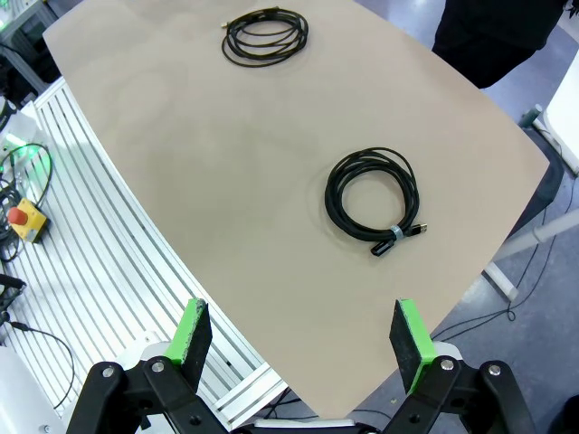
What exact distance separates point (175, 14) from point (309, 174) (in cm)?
51.5

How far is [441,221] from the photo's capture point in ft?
1.482

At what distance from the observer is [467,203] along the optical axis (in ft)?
1.504

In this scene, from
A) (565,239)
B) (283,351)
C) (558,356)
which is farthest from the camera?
(565,239)

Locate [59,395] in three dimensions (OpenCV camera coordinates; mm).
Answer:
(-512, 376, 517)

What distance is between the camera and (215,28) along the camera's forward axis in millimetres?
580

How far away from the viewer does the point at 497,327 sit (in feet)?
3.986

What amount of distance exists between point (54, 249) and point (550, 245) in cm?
200.4

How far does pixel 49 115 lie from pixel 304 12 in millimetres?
756

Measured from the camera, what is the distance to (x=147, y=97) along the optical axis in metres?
0.535

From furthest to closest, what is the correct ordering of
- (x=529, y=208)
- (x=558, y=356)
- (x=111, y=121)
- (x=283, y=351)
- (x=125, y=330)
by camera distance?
(x=558, y=356) → (x=529, y=208) → (x=125, y=330) → (x=111, y=121) → (x=283, y=351)

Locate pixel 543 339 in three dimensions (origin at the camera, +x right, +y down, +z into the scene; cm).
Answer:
(122.8, 55.7, 117.7)

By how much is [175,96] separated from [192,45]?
135mm

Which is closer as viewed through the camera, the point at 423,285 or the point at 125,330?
the point at 423,285

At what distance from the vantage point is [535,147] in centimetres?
48.5

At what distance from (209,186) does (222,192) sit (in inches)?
0.89

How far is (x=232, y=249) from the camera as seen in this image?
45.0cm

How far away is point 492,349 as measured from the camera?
3.904 ft

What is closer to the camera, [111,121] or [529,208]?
[111,121]

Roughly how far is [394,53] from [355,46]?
78 millimetres

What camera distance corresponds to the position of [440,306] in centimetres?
41.8

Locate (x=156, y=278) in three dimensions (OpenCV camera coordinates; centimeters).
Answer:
(-25.8, 10.3, 58.7)
